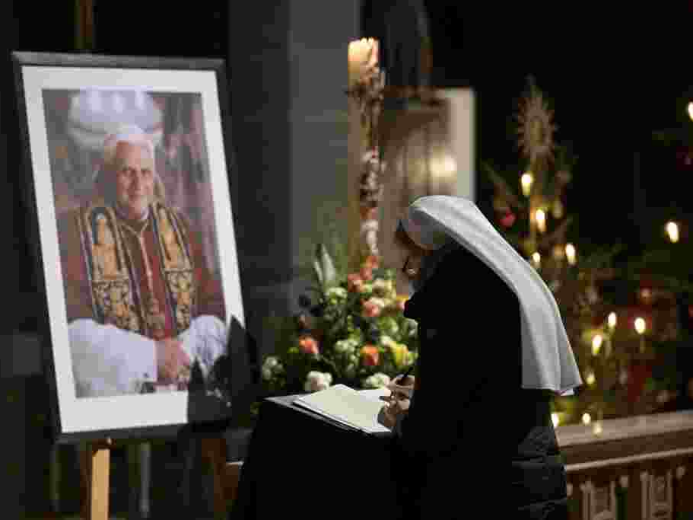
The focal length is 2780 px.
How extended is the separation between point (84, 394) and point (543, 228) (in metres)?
5.09

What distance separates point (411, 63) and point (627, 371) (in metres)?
2.66

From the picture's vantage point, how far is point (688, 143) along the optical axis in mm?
13657

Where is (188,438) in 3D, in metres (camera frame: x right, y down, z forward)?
(-0.50, 0.56, 8.73)

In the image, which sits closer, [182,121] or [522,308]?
[522,308]

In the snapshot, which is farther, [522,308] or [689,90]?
[689,90]

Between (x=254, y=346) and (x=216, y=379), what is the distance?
23 centimetres

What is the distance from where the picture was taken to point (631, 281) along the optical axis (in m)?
15.1

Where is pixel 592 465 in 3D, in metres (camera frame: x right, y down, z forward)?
(0.72, 0.60, 8.12)

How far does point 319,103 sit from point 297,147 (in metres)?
0.19

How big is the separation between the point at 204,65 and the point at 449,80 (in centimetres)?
809

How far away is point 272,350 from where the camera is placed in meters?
10.4

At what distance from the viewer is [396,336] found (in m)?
8.91

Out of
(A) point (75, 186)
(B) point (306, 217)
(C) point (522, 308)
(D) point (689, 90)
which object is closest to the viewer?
(C) point (522, 308)

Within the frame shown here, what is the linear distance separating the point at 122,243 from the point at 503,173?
8.44 metres

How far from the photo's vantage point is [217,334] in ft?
29.2

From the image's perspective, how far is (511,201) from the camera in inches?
526

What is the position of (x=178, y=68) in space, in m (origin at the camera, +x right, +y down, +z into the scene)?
(-0.54, -0.61, 8.95)

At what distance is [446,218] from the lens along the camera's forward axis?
6.32 meters

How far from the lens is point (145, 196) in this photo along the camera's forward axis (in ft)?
29.0

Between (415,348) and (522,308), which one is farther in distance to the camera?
(415,348)

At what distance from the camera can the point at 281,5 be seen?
10.2 m

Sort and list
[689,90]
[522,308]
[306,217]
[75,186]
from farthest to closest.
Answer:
[689,90], [306,217], [75,186], [522,308]
